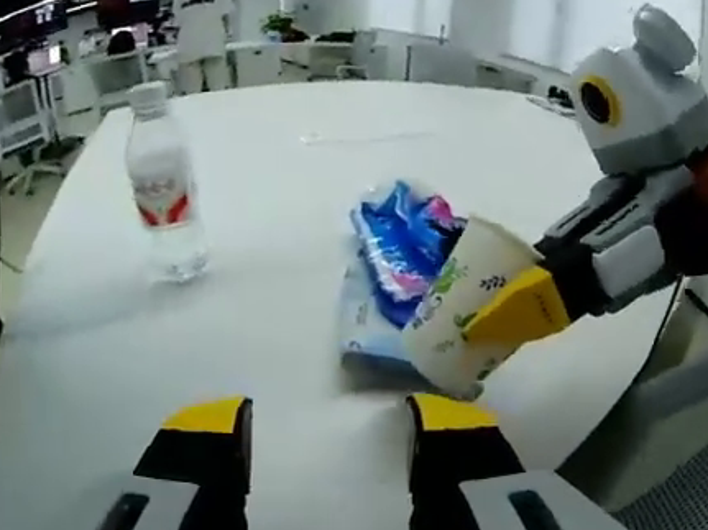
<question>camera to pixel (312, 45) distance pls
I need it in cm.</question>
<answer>Close to 290.9 cm.</answer>
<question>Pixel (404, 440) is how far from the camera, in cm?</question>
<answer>20.7 cm from the camera.</answer>
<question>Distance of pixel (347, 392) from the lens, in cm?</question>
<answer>Looks like 23.2 cm.</answer>
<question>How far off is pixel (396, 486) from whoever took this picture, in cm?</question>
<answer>The depth is 18.2 cm.</answer>
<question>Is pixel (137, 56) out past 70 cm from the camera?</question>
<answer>Yes.</answer>
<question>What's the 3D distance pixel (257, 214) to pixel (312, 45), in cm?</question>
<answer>My estimate is 328.2 cm.</answer>
